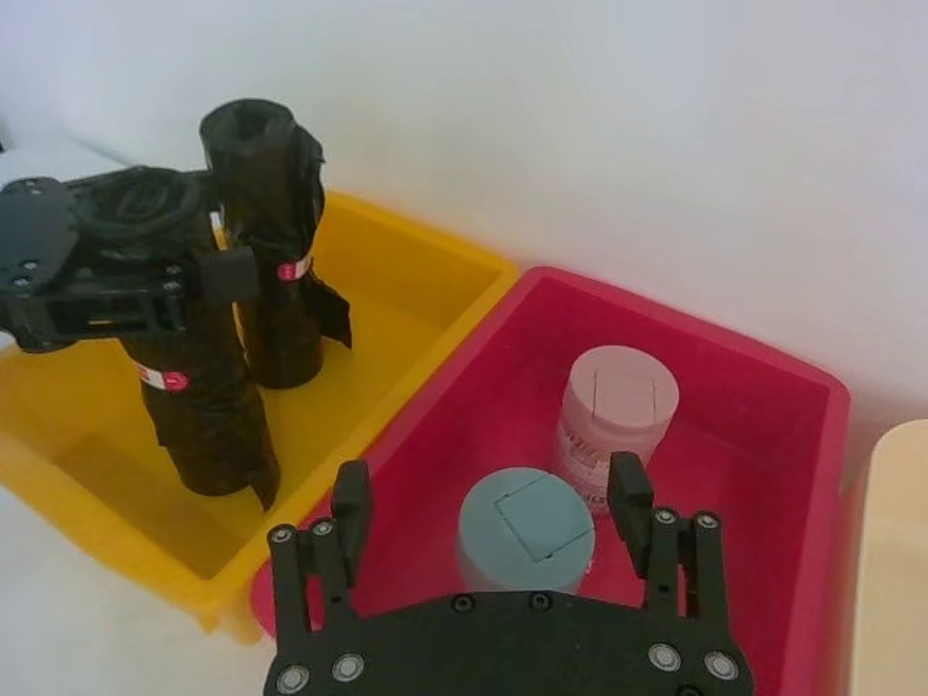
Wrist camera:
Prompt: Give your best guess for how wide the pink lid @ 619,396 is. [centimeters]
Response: 4.9 centimeters

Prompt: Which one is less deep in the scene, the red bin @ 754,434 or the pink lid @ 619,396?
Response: the pink lid

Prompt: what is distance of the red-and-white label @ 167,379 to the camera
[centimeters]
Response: 23.5 centimeters

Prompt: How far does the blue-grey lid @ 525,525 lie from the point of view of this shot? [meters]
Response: 0.204 meters

